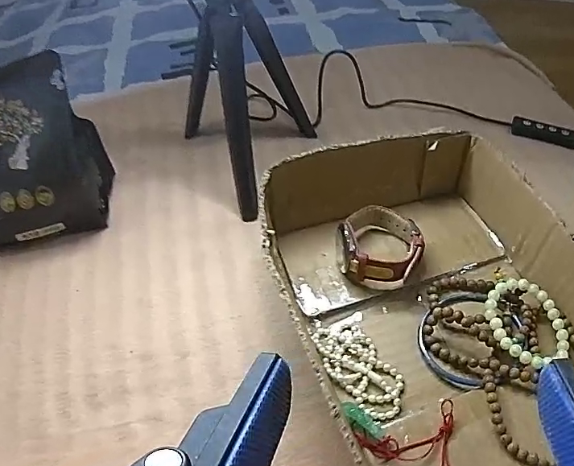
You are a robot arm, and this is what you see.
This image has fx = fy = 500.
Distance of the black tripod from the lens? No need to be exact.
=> 14 in
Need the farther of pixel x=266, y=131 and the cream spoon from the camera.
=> Cream spoon not visible
